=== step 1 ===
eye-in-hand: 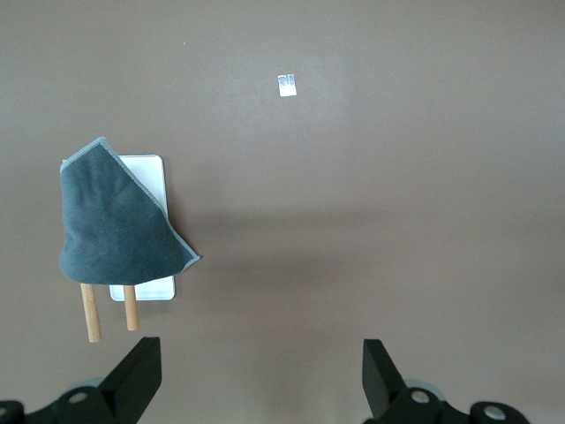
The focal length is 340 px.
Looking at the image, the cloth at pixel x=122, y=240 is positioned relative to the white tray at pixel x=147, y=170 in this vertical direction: down.
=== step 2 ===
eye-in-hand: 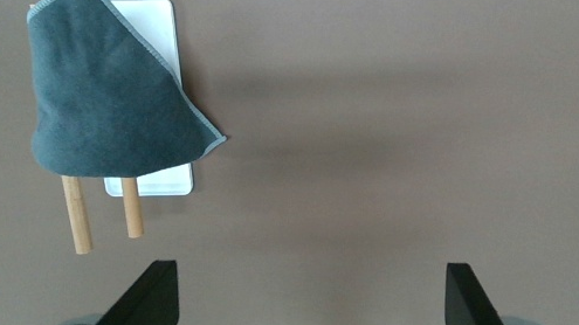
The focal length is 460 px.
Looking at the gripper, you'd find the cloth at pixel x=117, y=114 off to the left in this shot.
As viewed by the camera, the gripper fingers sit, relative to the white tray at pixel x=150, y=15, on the right.
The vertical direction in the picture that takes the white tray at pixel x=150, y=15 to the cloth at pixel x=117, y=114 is down.
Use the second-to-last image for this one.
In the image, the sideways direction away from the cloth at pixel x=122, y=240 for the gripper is right.
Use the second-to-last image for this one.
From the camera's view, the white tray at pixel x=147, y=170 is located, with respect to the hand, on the left.
